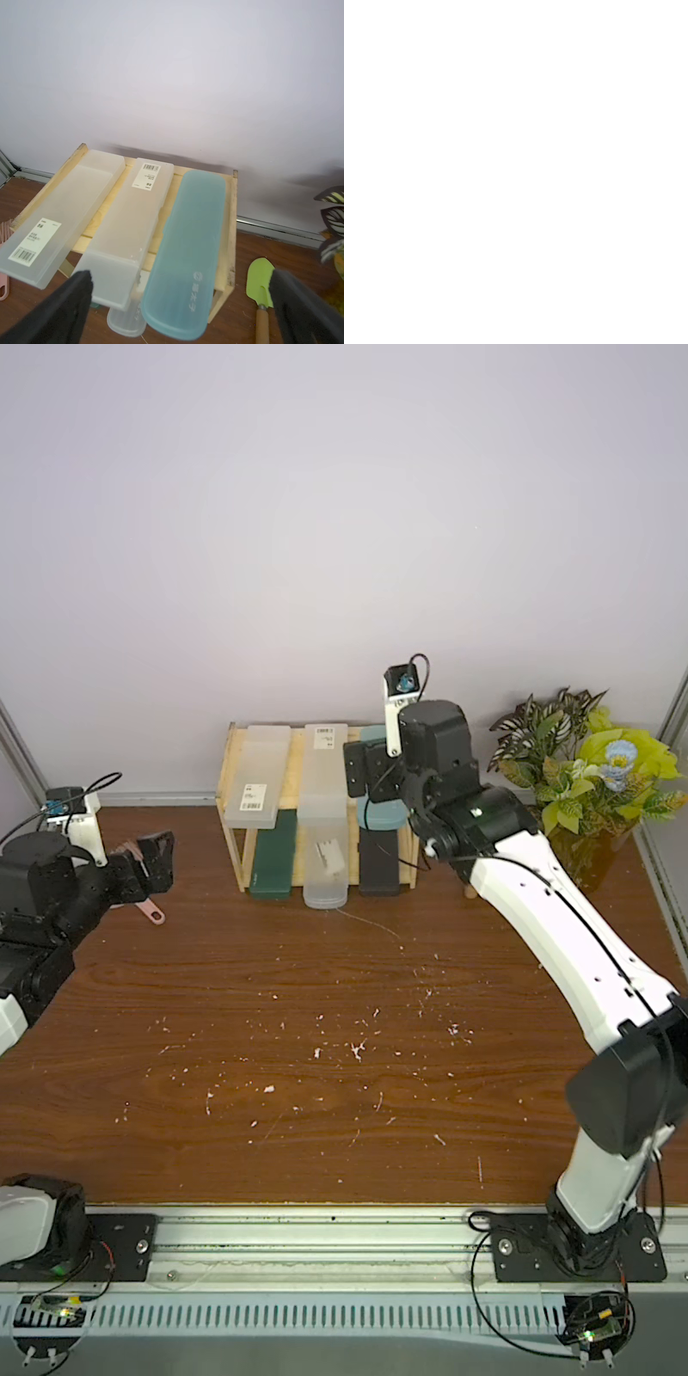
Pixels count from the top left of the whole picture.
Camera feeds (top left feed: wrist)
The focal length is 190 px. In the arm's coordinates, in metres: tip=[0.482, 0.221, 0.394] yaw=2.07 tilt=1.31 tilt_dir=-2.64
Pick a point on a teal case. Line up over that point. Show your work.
Teal case: at (186, 238)
Where the gripper would land: (176, 341)
Gap right in the picture ~ 0.016 m
Gap up in the picture ~ 0.109 m
Picture right, in the arm's axes = (cos(yaw), sin(yaw)) = (cos(2.07), sin(2.07)) = (-0.479, 0.878)
Picture up, in the arm's axes = (-sin(yaw), cos(yaw)) = (-0.878, -0.479)
Move = gap right * picture right + gap up * picture up = 0.016 * (-0.479, 0.878) + 0.109 * (-0.878, -0.479) = (-0.103, -0.038) m
New position = tip + move = (0.482, 0.221) + (-0.103, -0.038) = (0.379, 0.183) m
Length of the move = sqrt((-0.103)**2 + (-0.038)**2) = 0.110 m
Lined up already (within 0.02 m)? 0.110 >= 0.02, so no
